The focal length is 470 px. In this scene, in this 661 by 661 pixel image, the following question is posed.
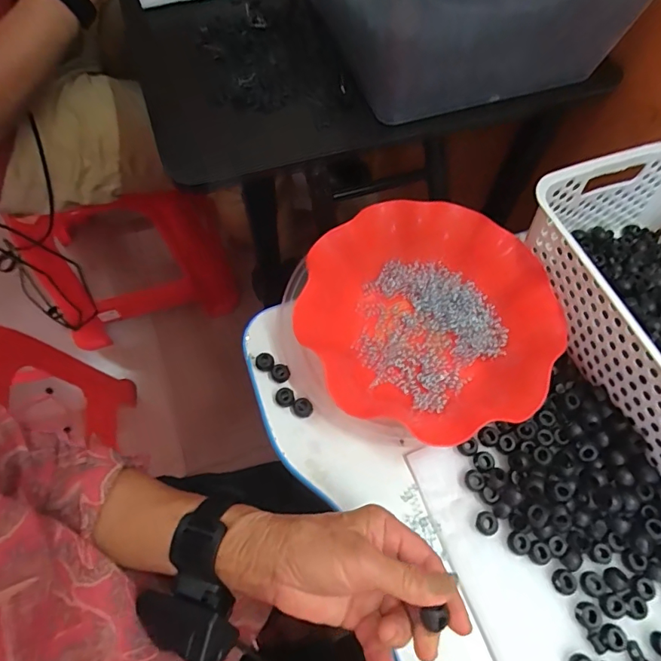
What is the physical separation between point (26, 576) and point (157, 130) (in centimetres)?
34.0

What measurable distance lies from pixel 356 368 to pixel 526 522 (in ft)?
0.609

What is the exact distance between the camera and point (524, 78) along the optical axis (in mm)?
464

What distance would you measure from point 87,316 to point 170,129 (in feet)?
2.405

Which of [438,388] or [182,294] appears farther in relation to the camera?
[182,294]

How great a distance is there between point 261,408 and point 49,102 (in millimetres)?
555

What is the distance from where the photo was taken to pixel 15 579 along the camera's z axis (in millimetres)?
258

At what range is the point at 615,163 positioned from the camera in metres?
0.428

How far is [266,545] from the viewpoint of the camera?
314 millimetres

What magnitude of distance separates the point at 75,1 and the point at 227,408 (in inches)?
38.93

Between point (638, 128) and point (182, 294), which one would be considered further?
point (182, 294)

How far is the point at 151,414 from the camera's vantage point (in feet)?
4.216

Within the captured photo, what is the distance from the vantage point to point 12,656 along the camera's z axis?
0.243 meters

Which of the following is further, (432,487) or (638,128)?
(638,128)

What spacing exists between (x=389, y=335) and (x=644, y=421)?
0.222m

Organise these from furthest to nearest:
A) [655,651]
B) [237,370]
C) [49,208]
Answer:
[237,370], [49,208], [655,651]

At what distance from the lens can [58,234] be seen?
53.92 inches

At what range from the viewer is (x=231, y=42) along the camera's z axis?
1.599 ft

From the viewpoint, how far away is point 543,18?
39.5 cm

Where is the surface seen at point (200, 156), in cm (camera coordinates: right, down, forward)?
(-12.1, -16.2, 43.3)

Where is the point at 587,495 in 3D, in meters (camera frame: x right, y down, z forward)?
(0.203, 0.130, 0.373)

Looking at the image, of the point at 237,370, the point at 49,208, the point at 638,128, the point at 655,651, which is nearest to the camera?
the point at 655,651

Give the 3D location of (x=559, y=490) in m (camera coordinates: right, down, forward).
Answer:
(0.182, 0.127, 0.375)
